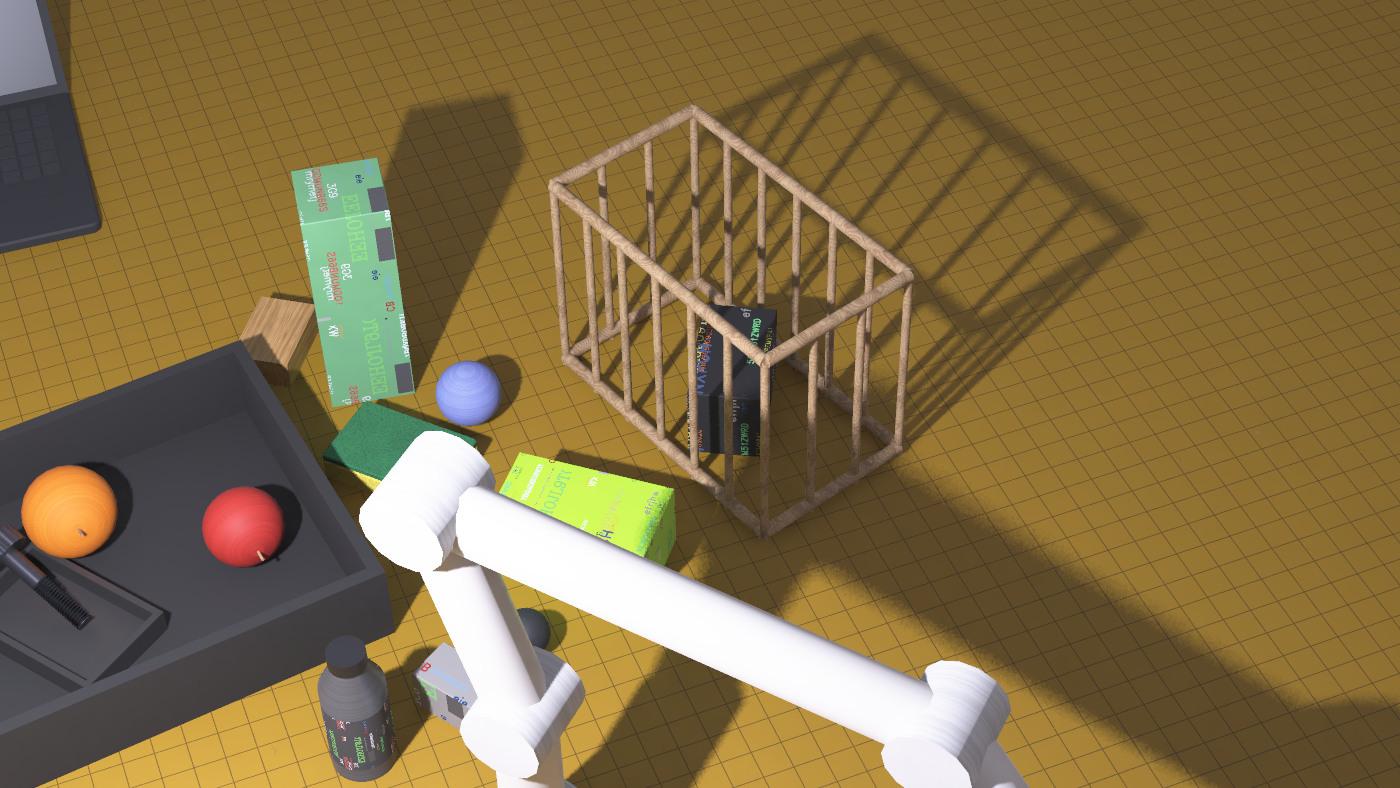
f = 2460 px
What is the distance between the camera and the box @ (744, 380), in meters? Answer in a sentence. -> The image puts the box @ (744, 380) at a depth of 2.07 m.
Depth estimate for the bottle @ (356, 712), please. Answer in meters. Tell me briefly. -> The bottle @ (356, 712) is at a depth of 1.82 m.
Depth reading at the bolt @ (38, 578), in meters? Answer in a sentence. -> The bolt @ (38, 578) has a depth from the camera of 1.97 m.
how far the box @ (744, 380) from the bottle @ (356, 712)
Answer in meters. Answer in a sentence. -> In the real scene, the box @ (744, 380) and the bottle @ (356, 712) are separated by 0.46 m, point to point.
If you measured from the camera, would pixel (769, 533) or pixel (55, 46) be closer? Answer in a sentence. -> Measured from the camera, the closer of pixel (769, 533) and pixel (55, 46) is pixel (769, 533).
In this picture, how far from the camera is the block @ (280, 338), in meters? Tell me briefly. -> The block @ (280, 338) sits 2.18 m from the camera.
